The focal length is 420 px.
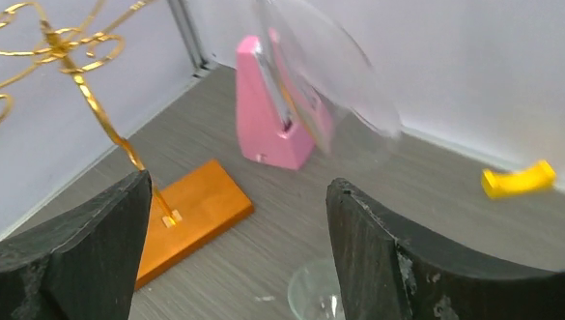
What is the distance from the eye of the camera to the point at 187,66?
93.6 cm

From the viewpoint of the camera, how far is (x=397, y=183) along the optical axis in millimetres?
599

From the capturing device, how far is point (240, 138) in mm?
659

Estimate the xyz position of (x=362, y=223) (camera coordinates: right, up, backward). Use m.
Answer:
(0.020, -0.016, -0.108)

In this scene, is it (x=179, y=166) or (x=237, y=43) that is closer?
(x=179, y=166)

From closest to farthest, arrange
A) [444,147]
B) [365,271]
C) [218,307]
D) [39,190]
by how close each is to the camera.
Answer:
1. [365,271]
2. [218,307]
3. [444,147]
4. [39,190]

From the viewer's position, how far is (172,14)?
2.781 ft

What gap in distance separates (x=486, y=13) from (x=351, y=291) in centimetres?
46.3

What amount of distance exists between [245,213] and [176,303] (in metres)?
0.151

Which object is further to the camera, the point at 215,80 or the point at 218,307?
the point at 215,80

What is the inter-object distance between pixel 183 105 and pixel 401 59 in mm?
426

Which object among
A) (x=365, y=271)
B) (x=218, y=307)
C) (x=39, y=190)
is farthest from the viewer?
(x=39, y=190)

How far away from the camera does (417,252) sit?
0.083 m

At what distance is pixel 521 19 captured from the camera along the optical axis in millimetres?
463

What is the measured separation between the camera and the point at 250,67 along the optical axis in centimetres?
55.0

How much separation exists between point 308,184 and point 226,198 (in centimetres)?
12.3

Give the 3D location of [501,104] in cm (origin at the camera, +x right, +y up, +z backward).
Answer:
(27.6, 7.1, -54.9)

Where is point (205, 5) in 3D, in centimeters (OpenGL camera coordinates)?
(-15.3, 30.5, -79.9)

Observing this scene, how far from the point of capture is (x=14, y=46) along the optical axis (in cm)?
63.7

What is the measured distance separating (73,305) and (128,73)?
2.686 feet

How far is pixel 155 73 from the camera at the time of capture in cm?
87.9

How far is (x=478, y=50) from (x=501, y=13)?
56 mm

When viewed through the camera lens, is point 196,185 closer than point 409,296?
No
